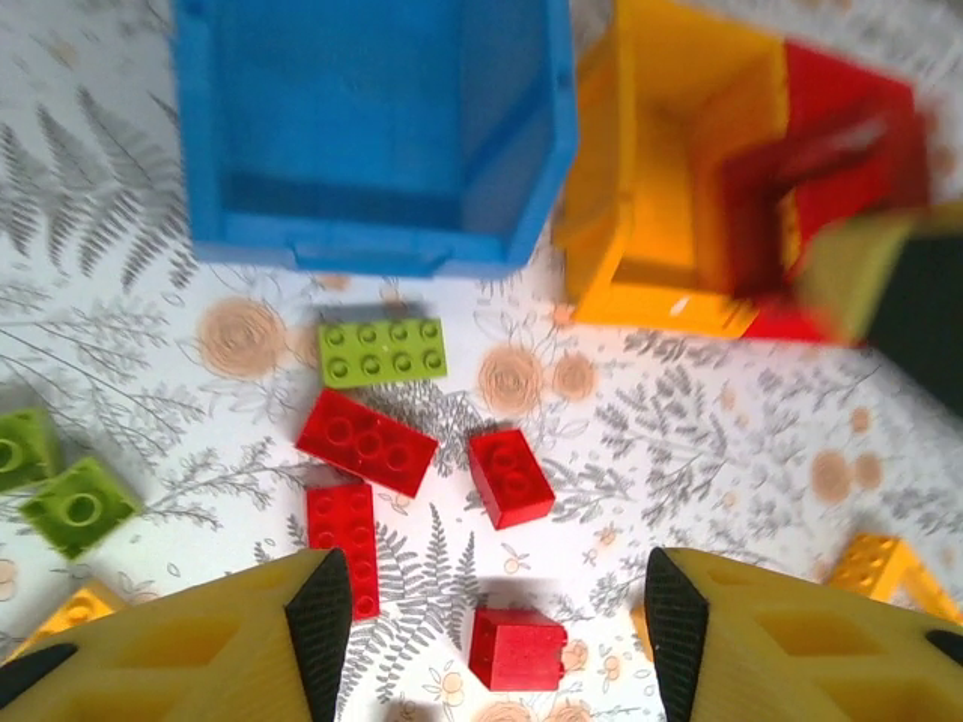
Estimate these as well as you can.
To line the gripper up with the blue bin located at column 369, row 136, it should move 7 centimetres to the left and 4 centimetres up.
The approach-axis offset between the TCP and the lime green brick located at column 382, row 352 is 20 centimetres.
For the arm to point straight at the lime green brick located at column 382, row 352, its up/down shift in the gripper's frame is 5 centimetres down.
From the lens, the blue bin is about 33 centimetres away.
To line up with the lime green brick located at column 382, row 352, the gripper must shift left.
